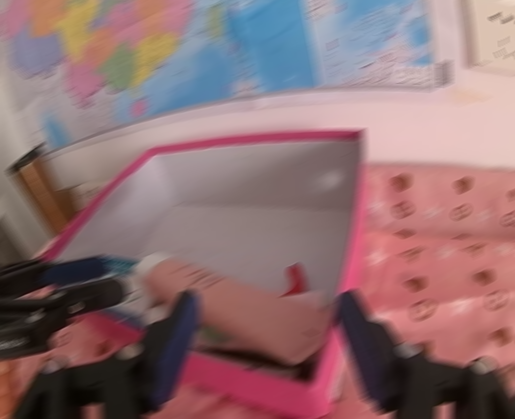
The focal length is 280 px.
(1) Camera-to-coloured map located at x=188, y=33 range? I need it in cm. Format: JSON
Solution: {"estimate_cm": 29.1}
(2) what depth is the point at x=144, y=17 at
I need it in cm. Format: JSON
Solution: {"estimate_cm": 29.0}
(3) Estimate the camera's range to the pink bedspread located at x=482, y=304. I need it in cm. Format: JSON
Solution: {"estimate_cm": 17.9}
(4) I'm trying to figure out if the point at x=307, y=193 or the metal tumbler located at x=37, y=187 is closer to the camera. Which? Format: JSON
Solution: {"estimate": "point at x=307, y=193"}
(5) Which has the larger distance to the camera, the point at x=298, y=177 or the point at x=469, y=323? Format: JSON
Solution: {"estimate": "point at x=298, y=177"}
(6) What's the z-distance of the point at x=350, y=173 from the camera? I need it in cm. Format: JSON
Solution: {"estimate_cm": 29.2}
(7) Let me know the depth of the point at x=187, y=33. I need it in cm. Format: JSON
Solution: {"estimate_cm": 29.2}
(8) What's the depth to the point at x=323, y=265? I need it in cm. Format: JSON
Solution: {"estimate_cm": 27.4}
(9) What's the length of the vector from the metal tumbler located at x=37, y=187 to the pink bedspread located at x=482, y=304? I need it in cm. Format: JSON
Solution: {"estimate_cm": 68.5}
